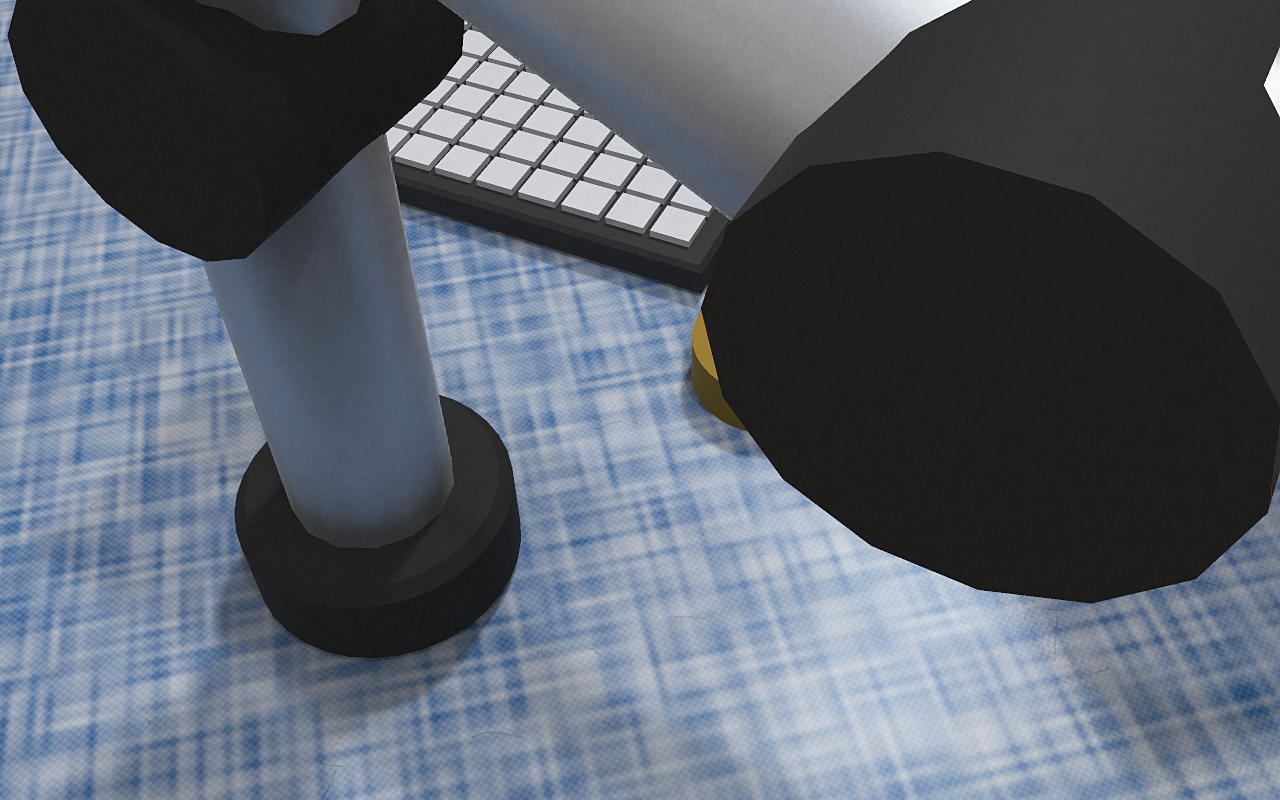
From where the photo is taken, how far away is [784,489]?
0.429 m

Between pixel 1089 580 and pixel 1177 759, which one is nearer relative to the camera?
pixel 1089 580

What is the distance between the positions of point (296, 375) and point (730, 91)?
193 mm

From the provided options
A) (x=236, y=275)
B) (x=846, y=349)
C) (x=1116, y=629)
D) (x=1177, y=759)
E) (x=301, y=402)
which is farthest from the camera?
(x=1116, y=629)

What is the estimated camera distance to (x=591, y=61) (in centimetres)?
16.7

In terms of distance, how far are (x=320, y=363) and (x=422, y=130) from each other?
24.3 cm

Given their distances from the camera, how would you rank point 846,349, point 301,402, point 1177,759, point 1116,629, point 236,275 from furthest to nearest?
point 1116,629 → point 1177,759 → point 301,402 → point 236,275 → point 846,349

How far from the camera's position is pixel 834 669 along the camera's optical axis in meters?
0.384

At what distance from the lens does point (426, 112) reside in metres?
0.545

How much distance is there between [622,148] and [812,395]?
0.387 m

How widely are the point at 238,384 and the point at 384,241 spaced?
183 millimetres

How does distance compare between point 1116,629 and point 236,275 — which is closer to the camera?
point 236,275

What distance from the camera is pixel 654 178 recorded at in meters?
0.513

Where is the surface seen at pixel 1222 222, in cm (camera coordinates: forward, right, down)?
(12.1, 5.4, -1.7)

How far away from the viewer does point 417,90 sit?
0.287m

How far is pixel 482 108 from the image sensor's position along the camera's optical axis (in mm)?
548

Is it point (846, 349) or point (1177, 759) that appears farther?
point (1177, 759)

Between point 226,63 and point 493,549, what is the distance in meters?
0.181

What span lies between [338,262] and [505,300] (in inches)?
7.72

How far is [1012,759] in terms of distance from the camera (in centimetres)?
36.4

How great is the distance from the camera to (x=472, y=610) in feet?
1.276

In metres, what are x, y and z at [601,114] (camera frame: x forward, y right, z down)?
(0.175, -0.005, -0.039)

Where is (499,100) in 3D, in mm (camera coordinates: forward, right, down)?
(550, -59, -127)
